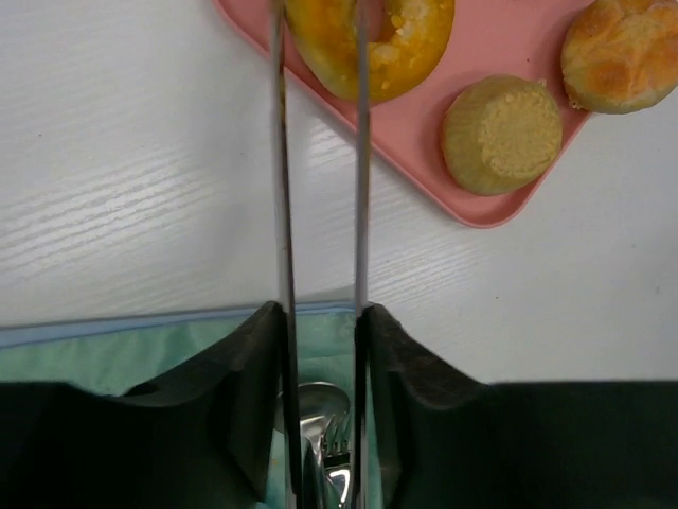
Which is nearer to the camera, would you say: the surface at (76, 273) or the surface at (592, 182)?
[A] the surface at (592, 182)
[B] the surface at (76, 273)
[B]

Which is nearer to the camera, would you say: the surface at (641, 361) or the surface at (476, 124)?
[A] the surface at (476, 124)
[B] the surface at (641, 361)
[A]

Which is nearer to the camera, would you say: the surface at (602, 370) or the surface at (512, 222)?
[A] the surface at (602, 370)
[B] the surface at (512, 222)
[B]

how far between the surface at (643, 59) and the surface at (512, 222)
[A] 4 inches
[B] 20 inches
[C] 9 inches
[A]

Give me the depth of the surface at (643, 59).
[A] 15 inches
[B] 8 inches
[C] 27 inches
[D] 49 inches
[B]

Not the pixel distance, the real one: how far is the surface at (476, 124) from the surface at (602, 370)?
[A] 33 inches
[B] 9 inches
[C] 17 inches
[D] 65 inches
[B]

